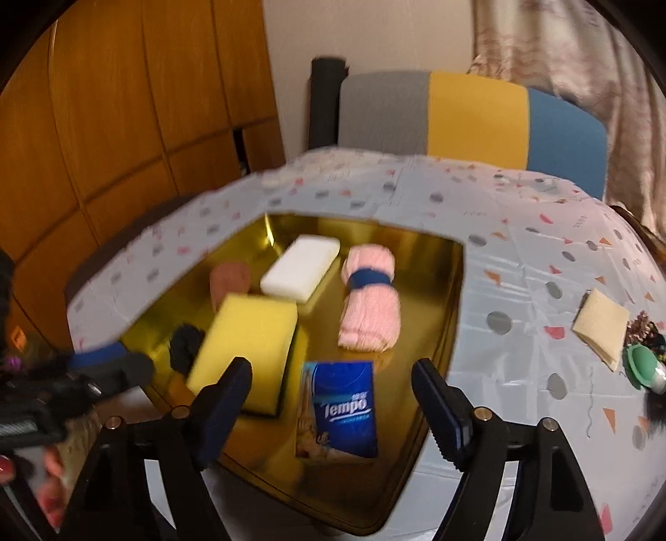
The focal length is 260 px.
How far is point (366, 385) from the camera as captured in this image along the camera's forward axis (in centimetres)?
16.3

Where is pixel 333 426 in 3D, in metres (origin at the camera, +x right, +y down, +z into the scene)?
(0.002, 0.084, 0.143)

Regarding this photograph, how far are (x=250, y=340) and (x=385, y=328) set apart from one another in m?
0.108

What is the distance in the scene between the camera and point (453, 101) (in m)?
0.639

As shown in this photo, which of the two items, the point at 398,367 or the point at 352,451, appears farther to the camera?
the point at 398,367

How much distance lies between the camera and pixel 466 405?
0.249 ft

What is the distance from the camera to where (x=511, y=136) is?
59.2 centimetres

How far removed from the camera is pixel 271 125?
3.938 feet

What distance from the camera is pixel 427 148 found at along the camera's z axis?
0.779m

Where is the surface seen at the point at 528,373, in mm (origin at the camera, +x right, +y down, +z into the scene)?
(185, 77, 178)

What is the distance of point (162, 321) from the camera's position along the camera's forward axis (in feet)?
0.784

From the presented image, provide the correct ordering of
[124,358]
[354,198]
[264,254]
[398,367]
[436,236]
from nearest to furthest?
1. [124,358]
2. [398,367]
3. [436,236]
4. [264,254]
5. [354,198]

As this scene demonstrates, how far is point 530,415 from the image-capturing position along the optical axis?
14.8cm

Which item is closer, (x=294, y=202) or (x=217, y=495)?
(x=217, y=495)

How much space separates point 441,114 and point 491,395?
918 mm

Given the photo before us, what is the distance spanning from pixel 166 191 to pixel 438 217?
0.963m

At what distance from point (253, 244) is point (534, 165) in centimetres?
93.1

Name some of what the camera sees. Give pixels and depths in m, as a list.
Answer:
- white block [300,273]: 0.274 m
- gold tray [433,291]: 0.266 m
- pink rolled towel [369,303]: 0.208 m
- blue Tempo tissue pack [339,409]: 0.151 m
- yellow sponge [246,337]: 0.200 m
